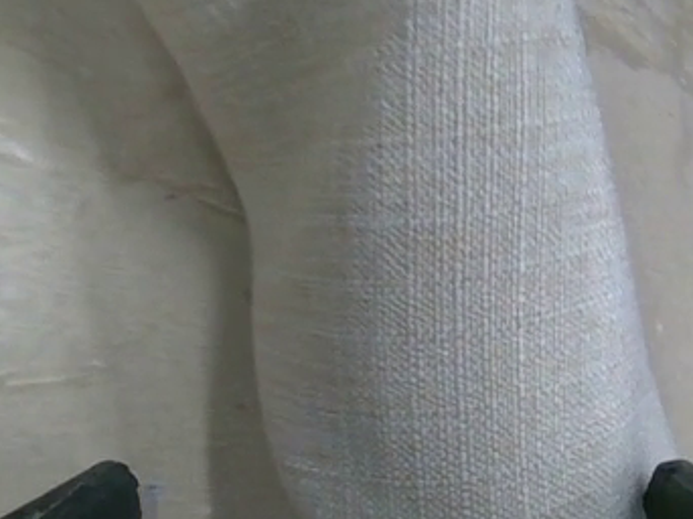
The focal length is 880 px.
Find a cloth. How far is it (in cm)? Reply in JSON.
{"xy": [357, 7], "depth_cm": 12.7}
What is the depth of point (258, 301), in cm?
15.0
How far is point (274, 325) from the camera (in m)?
0.145
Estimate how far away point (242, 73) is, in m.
0.147
